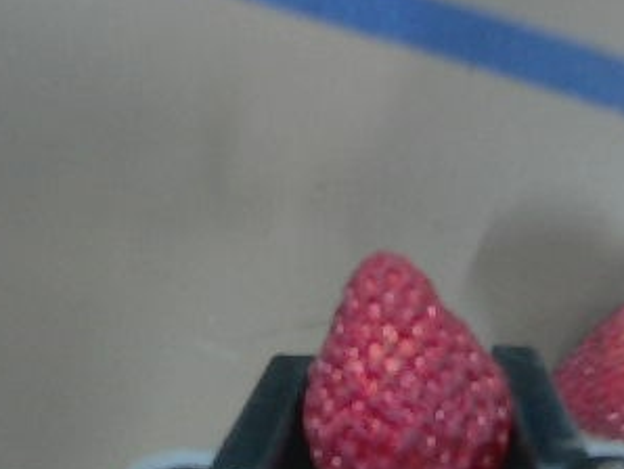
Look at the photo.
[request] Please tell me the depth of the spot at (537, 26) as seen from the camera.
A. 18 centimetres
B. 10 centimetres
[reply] A
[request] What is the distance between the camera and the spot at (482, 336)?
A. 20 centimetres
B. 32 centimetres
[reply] A
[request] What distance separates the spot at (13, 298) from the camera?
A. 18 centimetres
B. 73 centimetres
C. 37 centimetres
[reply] A
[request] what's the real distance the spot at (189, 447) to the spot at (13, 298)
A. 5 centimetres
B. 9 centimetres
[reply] A
